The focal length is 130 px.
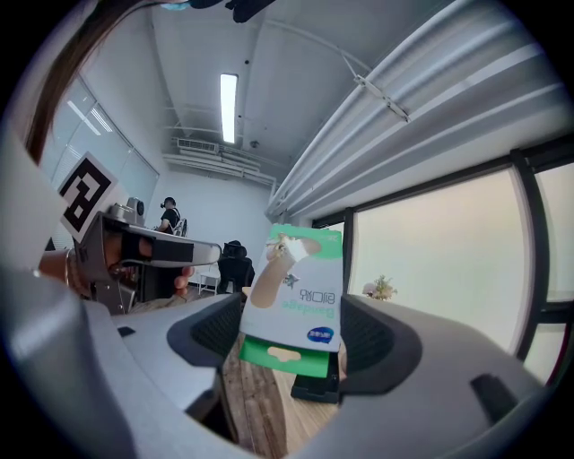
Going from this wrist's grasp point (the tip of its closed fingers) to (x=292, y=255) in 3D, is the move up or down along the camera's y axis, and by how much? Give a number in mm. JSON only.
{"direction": "up", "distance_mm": 32}

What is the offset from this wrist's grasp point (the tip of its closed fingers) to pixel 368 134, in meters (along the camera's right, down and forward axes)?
(0.551, -0.717, 0.644)

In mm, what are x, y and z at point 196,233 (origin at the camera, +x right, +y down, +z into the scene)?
(-2118, 100, 2725)

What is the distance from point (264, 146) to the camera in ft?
8.811

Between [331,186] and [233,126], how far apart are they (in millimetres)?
1724

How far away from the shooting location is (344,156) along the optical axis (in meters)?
1.024

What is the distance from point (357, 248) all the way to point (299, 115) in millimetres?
2222

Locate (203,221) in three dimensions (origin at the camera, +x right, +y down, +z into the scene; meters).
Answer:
(-2.001, -0.168, 2.806)

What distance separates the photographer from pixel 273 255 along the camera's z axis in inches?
4.25

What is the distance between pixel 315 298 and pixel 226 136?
8.658ft

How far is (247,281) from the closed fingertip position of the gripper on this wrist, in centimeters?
196.1

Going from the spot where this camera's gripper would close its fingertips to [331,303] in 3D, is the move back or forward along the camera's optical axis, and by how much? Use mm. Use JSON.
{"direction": "back", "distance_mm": 23}

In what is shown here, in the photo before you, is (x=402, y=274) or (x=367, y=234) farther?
(x=367, y=234)

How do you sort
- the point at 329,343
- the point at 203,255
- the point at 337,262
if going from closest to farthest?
the point at 329,343 → the point at 337,262 → the point at 203,255

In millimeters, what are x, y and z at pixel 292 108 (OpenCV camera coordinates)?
(45, -1907, 1727)

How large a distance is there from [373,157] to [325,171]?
486mm

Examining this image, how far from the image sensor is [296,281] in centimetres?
9.7

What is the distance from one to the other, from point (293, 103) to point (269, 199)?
2168mm

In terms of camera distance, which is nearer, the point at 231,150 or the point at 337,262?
the point at 337,262

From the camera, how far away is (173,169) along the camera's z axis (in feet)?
8.788

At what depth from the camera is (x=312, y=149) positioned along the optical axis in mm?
1040

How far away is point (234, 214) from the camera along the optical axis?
10.033 feet

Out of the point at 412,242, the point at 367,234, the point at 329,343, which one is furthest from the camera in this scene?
the point at 367,234

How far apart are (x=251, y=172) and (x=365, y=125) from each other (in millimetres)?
2607

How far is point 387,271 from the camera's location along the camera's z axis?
3.507ft

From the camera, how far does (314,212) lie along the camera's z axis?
2097mm
